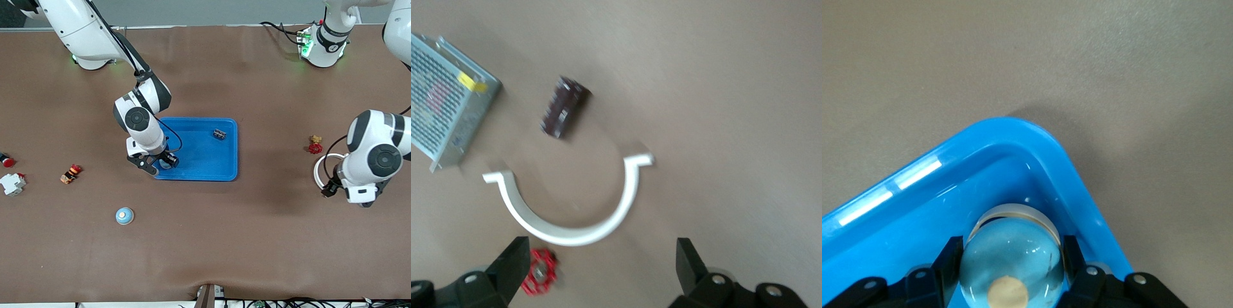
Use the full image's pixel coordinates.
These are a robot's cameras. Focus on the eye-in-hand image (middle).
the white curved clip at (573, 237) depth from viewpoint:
29.2 cm
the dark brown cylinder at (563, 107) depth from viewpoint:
25.8 cm
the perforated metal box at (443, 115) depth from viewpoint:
27.6 cm
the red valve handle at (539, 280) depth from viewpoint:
28.7 cm
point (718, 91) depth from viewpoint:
24.8 cm
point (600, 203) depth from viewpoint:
29.2 cm
